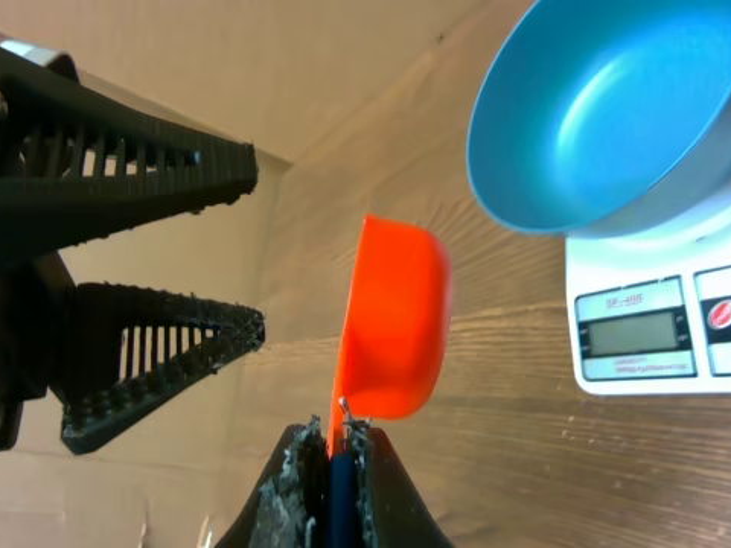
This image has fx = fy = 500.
Checking the surface at (82, 420) against the surface at (526, 58), the one with less depth is the surface at (82, 420).
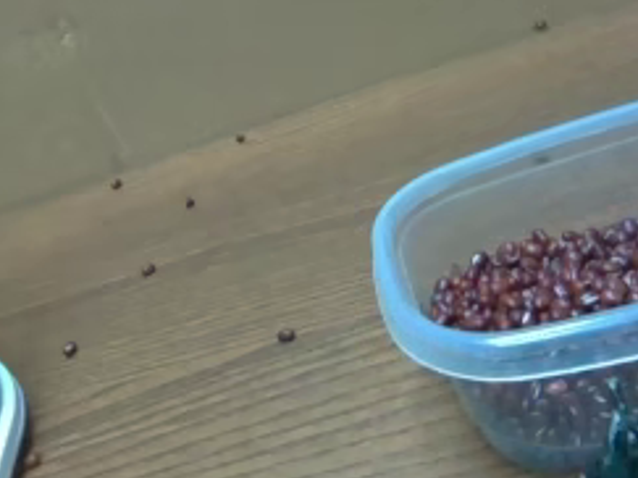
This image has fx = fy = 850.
Checking the surface at (316, 476) against the surface at (484, 80), the one with less depth is the surface at (316, 476).
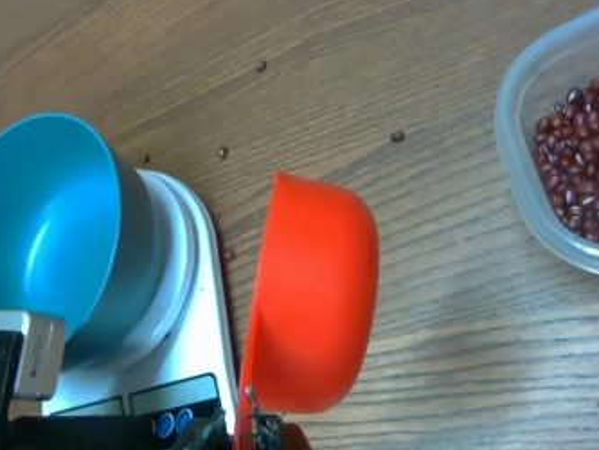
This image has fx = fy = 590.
Checking the surface at (317, 173) against the surface at (263, 33), the one with less depth is the surface at (317, 173).
